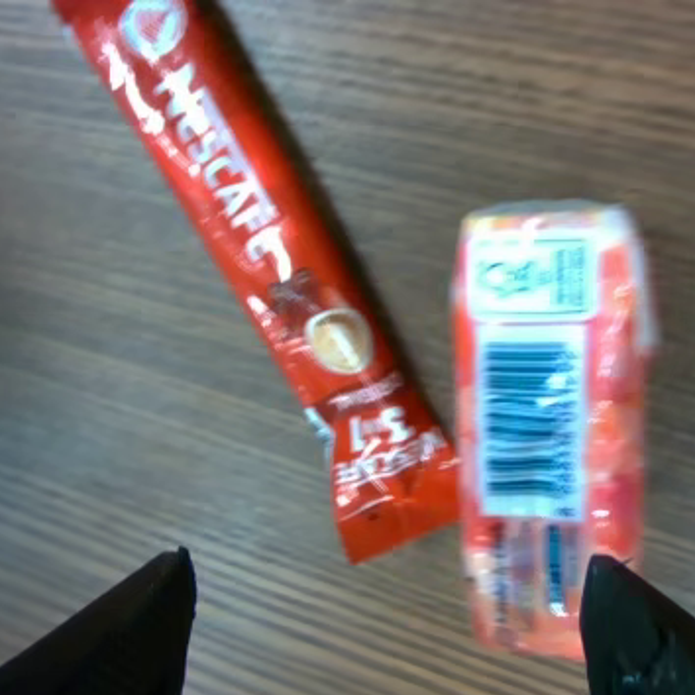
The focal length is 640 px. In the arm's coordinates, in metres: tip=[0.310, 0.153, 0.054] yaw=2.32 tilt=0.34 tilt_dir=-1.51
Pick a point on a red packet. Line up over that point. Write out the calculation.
Red packet: at (154, 46)
Going straight down, the gripper lands at: (455, 444)
Error right in the image: about -0.072 m
Error up in the image: about 0.092 m
Image right, in the arm's axes = (cos(yaw), sin(yaw)) = (cos(2.32), sin(2.32)) = (-0.681, 0.732)
Image up, in the arm's axes = (-sin(yaw), cos(yaw)) = (-0.732, -0.681)
Move = error right * image right + error up * image up = -0.072 * (-0.681, 0.732) + 0.092 * (-0.732, -0.681) = (-0.018, -0.115) m
Goal = tip + move = (0.310, 0.153) + (-0.018, -0.115) = (0.292, 0.038) m
Distance to move = sqrt((-0.018)^2 + (-0.115)^2) = 0.116 m
Lined up before moving (within 0.02 m)? 0.116 >= 0.02, so no
